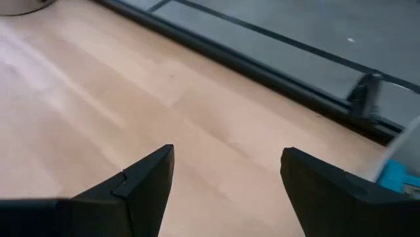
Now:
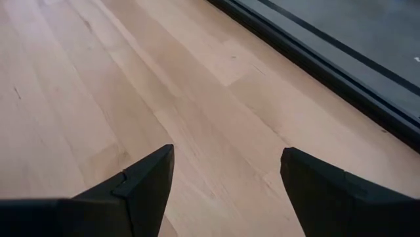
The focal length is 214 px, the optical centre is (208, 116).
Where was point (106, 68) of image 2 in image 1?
[41, 113]
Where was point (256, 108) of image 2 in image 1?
[202, 121]
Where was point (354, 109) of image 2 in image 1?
[291, 102]
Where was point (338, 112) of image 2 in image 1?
[277, 108]
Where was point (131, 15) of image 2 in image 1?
[62, 53]
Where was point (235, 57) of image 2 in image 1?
[174, 76]
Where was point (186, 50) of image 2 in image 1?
[124, 78]
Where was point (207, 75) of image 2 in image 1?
[149, 99]
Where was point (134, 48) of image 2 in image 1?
[69, 87]
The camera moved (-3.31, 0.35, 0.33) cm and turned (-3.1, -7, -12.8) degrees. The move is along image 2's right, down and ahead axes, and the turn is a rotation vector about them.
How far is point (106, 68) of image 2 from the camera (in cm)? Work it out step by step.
Match in image 1: (41, 113)
Lens distortion: small
Corrected for the turn = (41, 113) rotated by (3.1, 7, 12.8) degrees = (84, 71)
Parallax in x = 84 − 106 = -22 px
Pixels from centre = 84 − 208 = -124 px
Depth = (focal length × move right − pixels from centre × move ahead) ÷ parallax = (214 × (-3.31) − (-124) × 0.33) ÷ (-22) = (-708.34 − (-40.92)) ÷ (-22) = -667.42 ÷ (-22) = 30.3 cm
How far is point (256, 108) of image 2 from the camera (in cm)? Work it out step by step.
Match in image 1: (202, 121)
Lens distortion: small
Corrected for the turn = (202, 121) rotated by (3.1, 7, 12.8) degrees = (228, 111)
Parallax in x = 228 − 256 = -28 px
Pixels from centre = 228 − 208 = 20 px
Depth = (focal length × move right − pixels from centre × move ahead) ÷ parallax = (214 × (-3.31) − 20 × 0.33) ÷ (-28) = (-708.34 − 6.6) ÷ (-28) = -714.94 ÷ (-28) = 25.5 cm
